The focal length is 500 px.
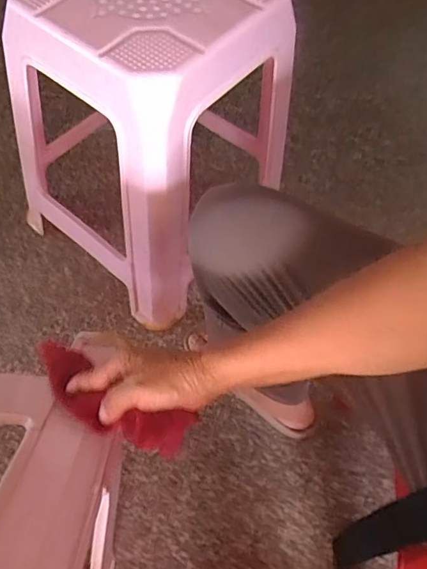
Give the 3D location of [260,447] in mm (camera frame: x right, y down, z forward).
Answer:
(65, 240, 790)

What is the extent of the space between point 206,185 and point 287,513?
24.09 inches

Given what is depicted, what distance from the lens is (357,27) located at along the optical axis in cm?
127.2

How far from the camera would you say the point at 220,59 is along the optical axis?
0.54m

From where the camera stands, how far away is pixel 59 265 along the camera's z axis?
893mm

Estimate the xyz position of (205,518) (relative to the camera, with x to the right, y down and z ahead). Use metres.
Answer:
(-0.017, 0.325, 0.743)

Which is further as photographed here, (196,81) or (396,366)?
(196,81)

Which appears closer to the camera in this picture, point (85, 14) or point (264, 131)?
point (85, 14)

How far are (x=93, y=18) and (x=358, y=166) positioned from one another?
27.26 inches

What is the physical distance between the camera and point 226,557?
72.3cm

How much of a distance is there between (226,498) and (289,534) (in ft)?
0.31

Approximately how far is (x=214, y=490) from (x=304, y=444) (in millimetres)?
153

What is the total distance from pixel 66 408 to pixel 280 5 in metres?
0.50

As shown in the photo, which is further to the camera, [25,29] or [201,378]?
[25,29]

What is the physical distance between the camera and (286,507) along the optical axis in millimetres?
760

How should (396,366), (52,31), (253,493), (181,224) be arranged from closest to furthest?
(396,366)
(52,31)
(181,224)
(253,493)

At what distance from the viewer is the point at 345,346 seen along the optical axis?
0.38m

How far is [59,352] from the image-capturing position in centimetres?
49.7

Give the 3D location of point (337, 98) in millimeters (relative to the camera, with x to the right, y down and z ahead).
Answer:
(283, -437, 1149)

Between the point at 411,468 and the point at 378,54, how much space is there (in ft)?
3.64

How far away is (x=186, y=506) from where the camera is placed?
74.6 centimetres

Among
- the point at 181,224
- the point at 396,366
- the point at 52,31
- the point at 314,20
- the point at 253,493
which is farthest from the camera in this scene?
the point at 314,20

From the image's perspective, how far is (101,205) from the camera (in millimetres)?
975
